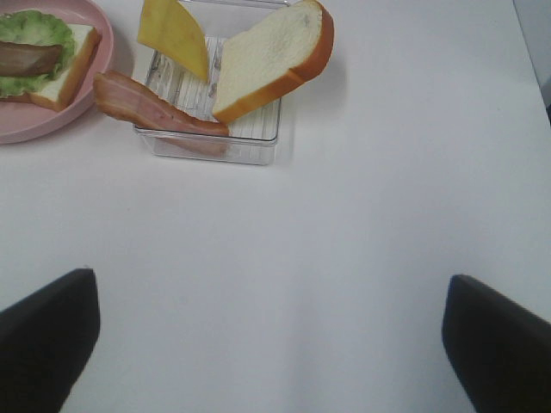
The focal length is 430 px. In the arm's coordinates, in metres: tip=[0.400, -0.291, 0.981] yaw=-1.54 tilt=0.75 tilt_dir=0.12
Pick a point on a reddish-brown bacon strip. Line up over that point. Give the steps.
Reddish-brown bacon strip: pixel (123, 98)
Where the gripper would land: (291, 343)
Error right in the image ≈ -0.142 m
Error up in the image ≈ 0.199 m
Image right, in the arm's axes = (cos(yaw), sin(yaw)) = (cos(-1.54), sin(-1.54)) = (0.031, -1.000)
Image up, in the arm's axes = (-sin(yaw), cos(yaw)) = (1.000, 0.031)
Move = error right * image right + error up * image up = -0.142 * (0.031, -1.000) + 0.199 * (1.000, 0.031) = (0.195, 0.148) m
Goal = tip + move = (0.400, -0.291) + (0.195, 0.148) = (0.595, -0.143) m
Distance to move = sqrt(0.195^2 + 0.148^2) = 0.245 m
Lined up already (within 0.02 m)? 0.245 >= 0.02, so no
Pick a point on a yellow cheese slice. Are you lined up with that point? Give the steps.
Yellow cheese slice: pixel (169, 29)
Where the gripper would land: (291, 343)
Error right in the image ≈ -0.119 m
Error up in the image ≈ 0.300 m
Image right, in the arm's axes = (cos(yaw), sin(yaw)) = (cos(-1.54), sin(-1.54)) = (0.031, -1.000)
Image up, in the arm's axes = (-sin(yaw), cos(yaw)) = (1.000, 0.031)
Move = error right * image right + error up * image up = -0.119 * (0.031, -1.000) + 0.300 * (1.000, 0.031) = (0.296, 0.128) m
Goal = tip + move = (0.400, -0.291) + (0.296, 0.128) = (0.696, -0.163) m
Distance to move = sqrt(0.296^2 + 0.128^2) = 0.322 m
Lined up (within 0.02 m)? 0.322 >= 0.02, so no
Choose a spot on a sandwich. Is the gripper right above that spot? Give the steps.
Sandwich: pixel (46, 62)
Where the gripper would land: (291, 343)
Error right in the image ≈ -0.237 m
Error up in the image ≈ 0.262 m
Image right, in the arm's axes = (cos(yaw), sin(yaw)) = (cos(-1.54), sin(-1.54)) = (0.031, -1.000)
Image up, in the arm's axes = (-sin(yaw), cos(yaw)) = (1.000, 0.031)
Move = error right * image right + error up * image up = -0.237 * (0.031, -1.000) + 0.262 * (1.000, 0.031) = (0.255, 0.245) m
Goal = tip + move = (0.400, -0.291) + (0.255, 0.245) = (0.655, -0.046) m
Distance to move = sqrt(0.255^2 + 0.245^2) = 0.354 m
Lined up (within 0.02 m)? 0.354 >= 0.02, so no
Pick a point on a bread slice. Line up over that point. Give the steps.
Bread slice: pixel (269, 59)
Where the gripper would land: (291, 343)
Error right in the image ≈ -0.016 m
Error up in the image ≈ 0.247 m
Image right, in the arm's axes = (cos(yaw), sin(yaw)) = (cos(-1.54), sin(-1.54)) = (0.031, -1.000)
Image up, in the arm's axes = (-sin(yaw), cos(yaw)) = (1.000, 0.031)
Move = error right * image right + error up * image up = -0.016 * (0.031, -1.000) + 0.247 * (1.000, 0.031) = (0.247, 0.024) m
Goal = tip + move = (0.400, -0.291) + (0.247, 0.024) = (0.647, -0.267) m
Distance to move = sqrt(0.247^2 + 0.024^2) = 0.248 m
Lined up already (within 0.02 m)? 0.248 >= 0.02, so no
